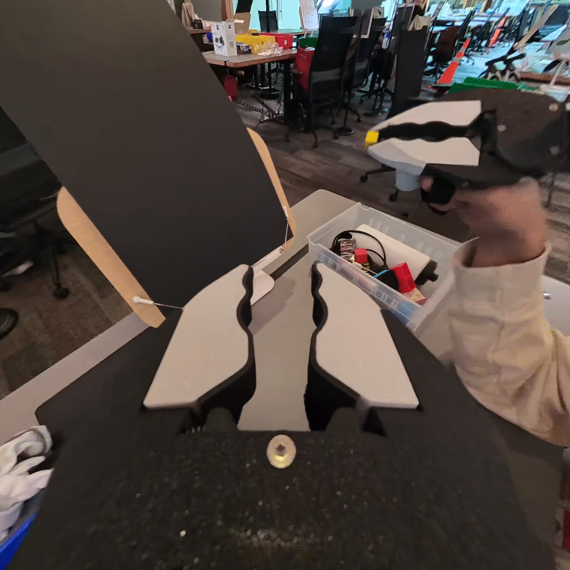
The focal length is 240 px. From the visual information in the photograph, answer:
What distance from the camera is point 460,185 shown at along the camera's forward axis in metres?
0.209

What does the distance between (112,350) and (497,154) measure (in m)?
0.641

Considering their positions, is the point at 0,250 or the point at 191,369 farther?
the point at 0,250

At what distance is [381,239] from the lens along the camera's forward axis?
1.942ft

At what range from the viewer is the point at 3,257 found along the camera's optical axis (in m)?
1.436

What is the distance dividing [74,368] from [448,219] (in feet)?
6.244

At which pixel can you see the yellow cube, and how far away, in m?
(371,139), 0.229 m

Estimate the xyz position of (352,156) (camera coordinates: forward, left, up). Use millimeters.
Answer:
(2670, -757, 1440)

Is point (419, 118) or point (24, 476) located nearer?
point (419, 118)

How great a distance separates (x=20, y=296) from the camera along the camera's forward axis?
140.4cm

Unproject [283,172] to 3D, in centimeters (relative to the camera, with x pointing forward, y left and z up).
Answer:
(242.3, 2.0, 114.5)

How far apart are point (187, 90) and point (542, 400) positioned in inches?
27.33

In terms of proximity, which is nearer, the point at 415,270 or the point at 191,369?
the point at 191,369

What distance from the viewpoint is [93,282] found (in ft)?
4.832

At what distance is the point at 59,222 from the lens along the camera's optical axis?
1.805 meters

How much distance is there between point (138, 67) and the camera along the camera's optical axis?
0.342 metres

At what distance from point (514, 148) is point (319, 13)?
15.384ft

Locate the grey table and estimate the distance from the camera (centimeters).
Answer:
(274, 364), 46.2 centimeters

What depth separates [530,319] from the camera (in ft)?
0.971

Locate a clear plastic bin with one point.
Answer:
[354,271]
